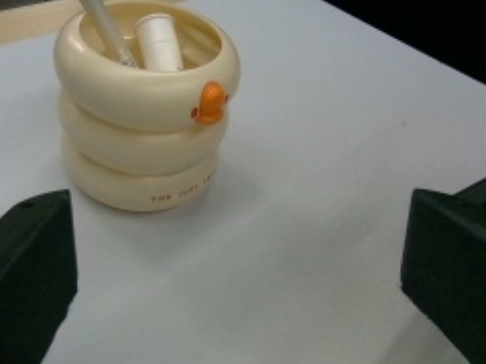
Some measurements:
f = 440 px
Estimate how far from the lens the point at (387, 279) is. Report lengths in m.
around 0.283 meters
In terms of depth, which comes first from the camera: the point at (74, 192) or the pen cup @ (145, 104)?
the pen cup @ (145, 104)
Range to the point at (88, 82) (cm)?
around 21.0 centimeters
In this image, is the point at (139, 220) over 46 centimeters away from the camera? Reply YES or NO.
NO
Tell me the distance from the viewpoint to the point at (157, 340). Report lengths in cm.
around 22.0 centimeters
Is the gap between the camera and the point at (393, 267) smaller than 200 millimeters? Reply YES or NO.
NO
